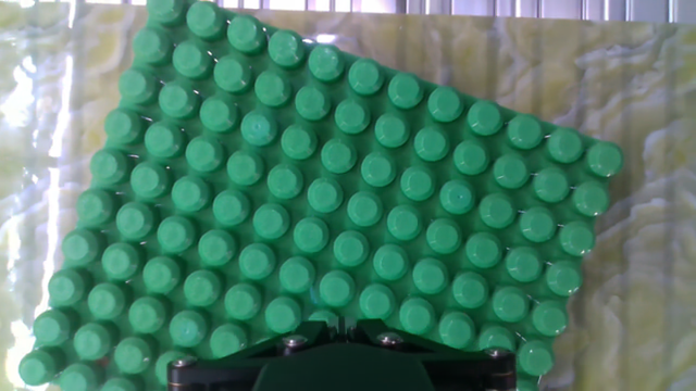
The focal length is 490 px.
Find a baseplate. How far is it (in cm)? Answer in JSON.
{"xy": [325, 196], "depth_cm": 36.7}
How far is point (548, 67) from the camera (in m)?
0.437
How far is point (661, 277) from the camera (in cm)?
43.9
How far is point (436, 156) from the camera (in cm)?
37.0
